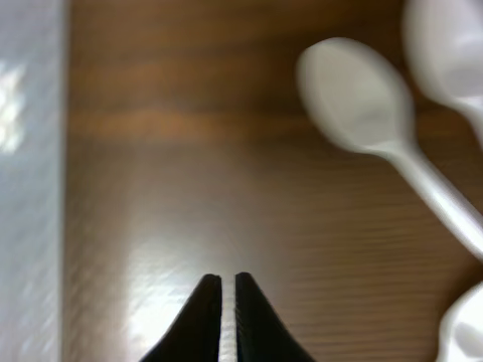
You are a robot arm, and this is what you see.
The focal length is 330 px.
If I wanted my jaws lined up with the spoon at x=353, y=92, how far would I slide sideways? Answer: Roughly 6.7 cm to the right.
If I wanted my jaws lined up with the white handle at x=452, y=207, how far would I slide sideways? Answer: Roughly 12.1 cm to the right.
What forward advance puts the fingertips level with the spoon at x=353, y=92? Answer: I'd say 10.0 cm.
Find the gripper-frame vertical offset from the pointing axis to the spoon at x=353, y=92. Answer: Should be 4.3 cm up.
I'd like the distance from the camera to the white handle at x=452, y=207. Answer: The white handle at x=452, y=207 sits about 17.0 cm away.
